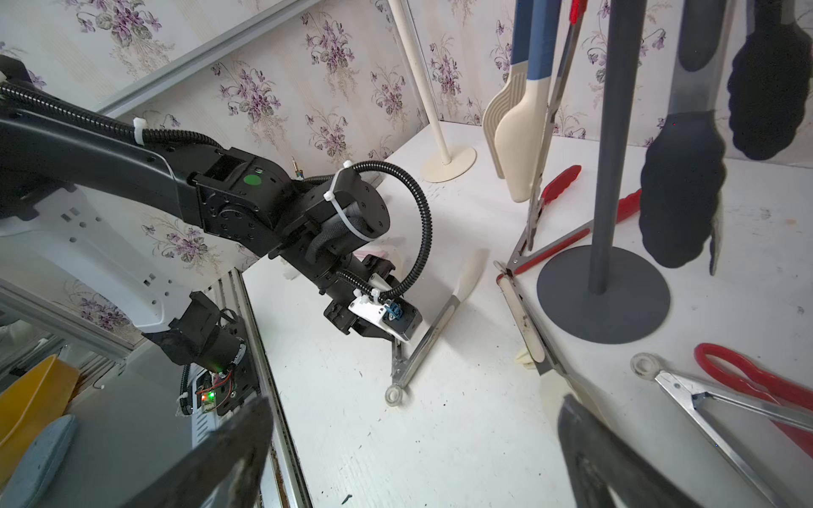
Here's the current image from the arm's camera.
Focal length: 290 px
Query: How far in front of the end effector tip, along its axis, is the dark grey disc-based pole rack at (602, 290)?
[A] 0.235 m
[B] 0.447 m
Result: A
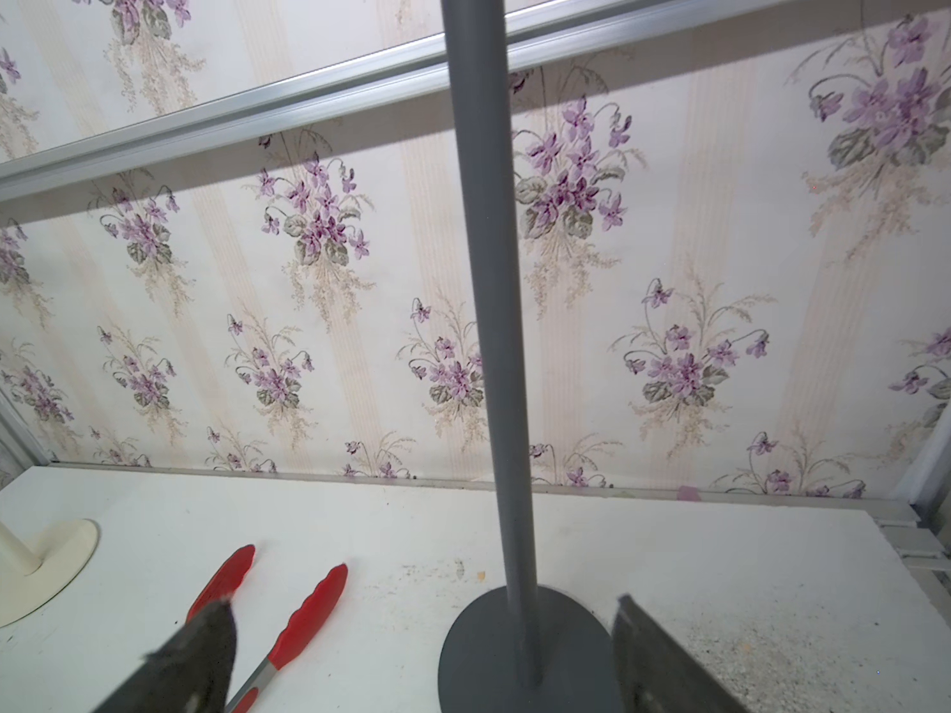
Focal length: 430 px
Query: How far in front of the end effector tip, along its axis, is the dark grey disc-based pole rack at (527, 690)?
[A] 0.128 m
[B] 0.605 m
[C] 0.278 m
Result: A
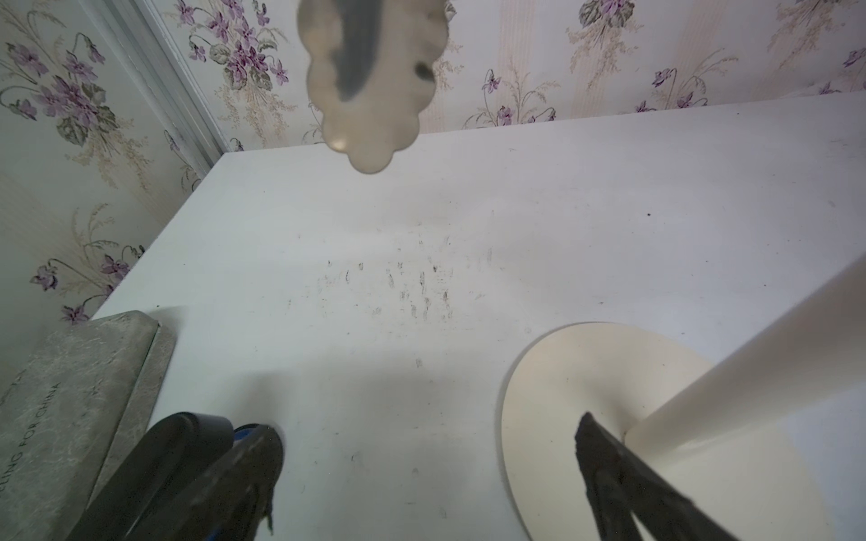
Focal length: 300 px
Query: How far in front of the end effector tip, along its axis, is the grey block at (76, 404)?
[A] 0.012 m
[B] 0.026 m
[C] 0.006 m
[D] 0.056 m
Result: D
